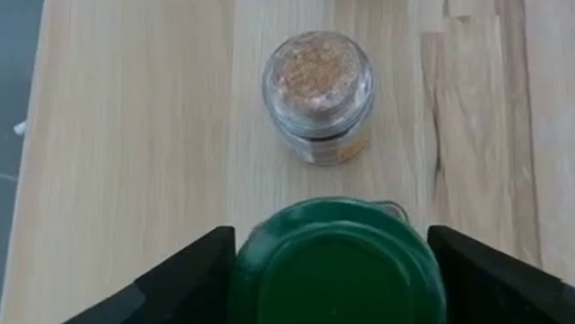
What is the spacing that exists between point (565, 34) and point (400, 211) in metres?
0.255

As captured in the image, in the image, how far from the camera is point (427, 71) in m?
0.357

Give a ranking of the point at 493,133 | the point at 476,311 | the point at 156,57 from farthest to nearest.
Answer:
1. the point at 493,133
2. the point at 156,57
3. the point at 476,311

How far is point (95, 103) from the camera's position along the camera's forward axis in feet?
0.746

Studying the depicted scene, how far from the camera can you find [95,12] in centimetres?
23.9

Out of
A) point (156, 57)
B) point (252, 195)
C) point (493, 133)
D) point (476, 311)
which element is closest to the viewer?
point (476, 311)

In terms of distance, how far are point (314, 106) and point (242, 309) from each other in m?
0.081

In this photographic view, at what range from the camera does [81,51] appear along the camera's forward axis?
0.235 metres

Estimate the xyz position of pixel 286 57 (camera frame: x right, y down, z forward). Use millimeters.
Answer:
(-1, -35, 155)

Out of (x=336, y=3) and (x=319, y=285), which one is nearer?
(x=319, y=285)

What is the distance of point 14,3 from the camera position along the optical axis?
1.477 metres

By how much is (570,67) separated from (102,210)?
33.9 cm

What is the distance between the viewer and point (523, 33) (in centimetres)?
35.2

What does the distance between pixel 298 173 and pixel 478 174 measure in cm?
18.7

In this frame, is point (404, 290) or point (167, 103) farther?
point (167, 103)

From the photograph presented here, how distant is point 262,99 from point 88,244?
105mm

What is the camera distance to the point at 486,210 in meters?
0.327

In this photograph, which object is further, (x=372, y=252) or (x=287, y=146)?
(x=287, y=146)

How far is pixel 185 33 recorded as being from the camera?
0.229m

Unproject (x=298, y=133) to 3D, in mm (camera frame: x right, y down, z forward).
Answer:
(4, -10, 162)

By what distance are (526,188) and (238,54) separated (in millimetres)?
234

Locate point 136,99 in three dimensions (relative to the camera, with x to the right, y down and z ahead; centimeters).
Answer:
(-7.4, -3.0, 22.5)

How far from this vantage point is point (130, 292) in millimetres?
72
